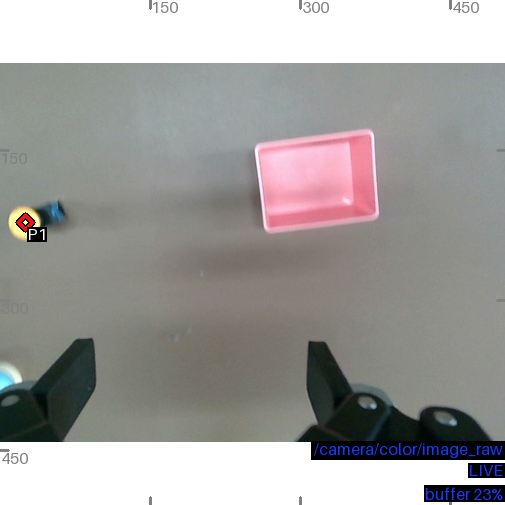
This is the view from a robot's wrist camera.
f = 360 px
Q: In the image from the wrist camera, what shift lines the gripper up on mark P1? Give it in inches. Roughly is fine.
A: left: 10 / up: 1
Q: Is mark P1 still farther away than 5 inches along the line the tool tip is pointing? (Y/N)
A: Y.
